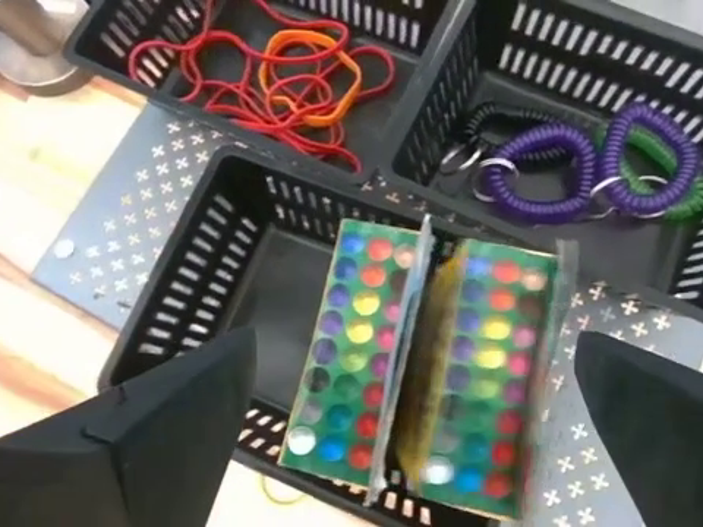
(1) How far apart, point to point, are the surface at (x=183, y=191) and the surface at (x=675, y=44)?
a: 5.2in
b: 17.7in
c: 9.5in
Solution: c
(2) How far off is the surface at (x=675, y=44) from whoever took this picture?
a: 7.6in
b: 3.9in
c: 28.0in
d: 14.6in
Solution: a
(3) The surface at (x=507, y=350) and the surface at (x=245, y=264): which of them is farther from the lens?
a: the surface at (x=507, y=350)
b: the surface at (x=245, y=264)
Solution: b
